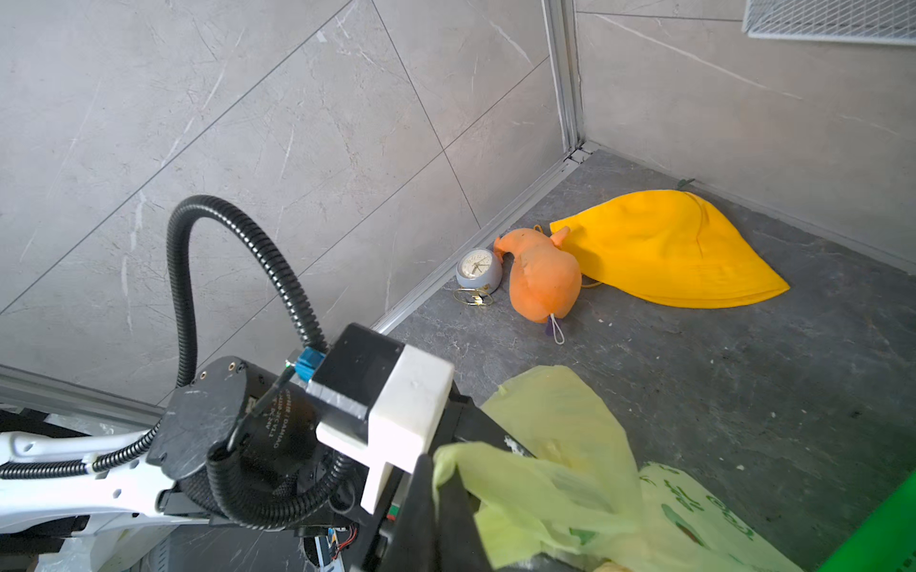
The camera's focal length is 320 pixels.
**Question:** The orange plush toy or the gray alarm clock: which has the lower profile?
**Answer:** The gray alarm clock.

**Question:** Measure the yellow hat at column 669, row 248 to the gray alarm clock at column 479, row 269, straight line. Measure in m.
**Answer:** 0.296 m.

